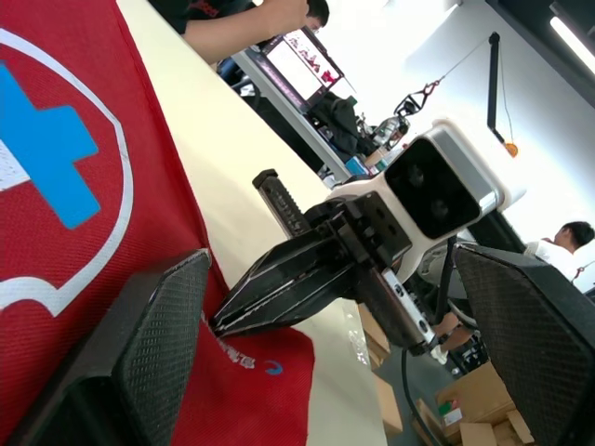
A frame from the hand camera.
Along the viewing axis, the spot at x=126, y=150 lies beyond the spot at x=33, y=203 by 3.9 cm.
